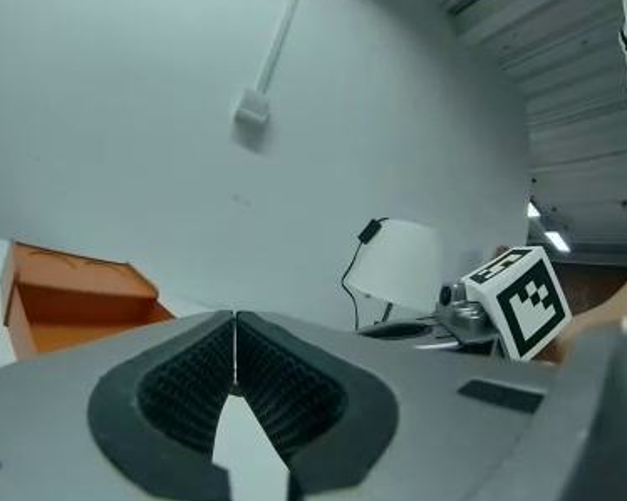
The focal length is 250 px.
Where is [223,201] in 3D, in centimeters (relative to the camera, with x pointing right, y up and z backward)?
(-24.2, 12.9, -65.5)

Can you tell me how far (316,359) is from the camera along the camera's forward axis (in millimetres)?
78

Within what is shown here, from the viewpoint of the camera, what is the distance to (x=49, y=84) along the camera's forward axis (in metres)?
0.342

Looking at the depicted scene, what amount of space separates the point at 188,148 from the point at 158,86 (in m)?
0.211

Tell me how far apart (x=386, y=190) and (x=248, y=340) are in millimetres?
926

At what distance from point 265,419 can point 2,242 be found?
68.1 centimetres

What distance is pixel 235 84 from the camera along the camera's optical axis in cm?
62.0

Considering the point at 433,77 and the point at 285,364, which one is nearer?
the point at 285,364

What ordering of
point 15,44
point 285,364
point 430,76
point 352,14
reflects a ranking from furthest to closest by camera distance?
point 430,76
point 352,14
point 15,44
point 285,364

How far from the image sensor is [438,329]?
23.0cm

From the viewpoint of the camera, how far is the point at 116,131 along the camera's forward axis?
1.561 feet

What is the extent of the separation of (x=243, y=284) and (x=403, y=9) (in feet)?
4.905

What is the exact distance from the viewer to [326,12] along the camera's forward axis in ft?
2.456

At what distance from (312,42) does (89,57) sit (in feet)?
2.503

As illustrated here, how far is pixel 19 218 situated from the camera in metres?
0.376

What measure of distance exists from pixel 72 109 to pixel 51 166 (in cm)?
17.6

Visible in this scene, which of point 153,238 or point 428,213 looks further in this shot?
point 428,213

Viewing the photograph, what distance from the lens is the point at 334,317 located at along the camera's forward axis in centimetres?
89.0

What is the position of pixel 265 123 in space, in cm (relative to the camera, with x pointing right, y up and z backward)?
(-12.8, 37.8, -68.4)

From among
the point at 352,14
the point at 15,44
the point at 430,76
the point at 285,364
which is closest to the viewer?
the point at 285,364

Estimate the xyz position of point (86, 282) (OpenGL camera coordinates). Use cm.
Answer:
(-34.0, -7.1, -29.7)

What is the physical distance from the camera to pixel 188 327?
3.51 inches

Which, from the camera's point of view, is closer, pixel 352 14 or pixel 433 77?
pixel 352 14
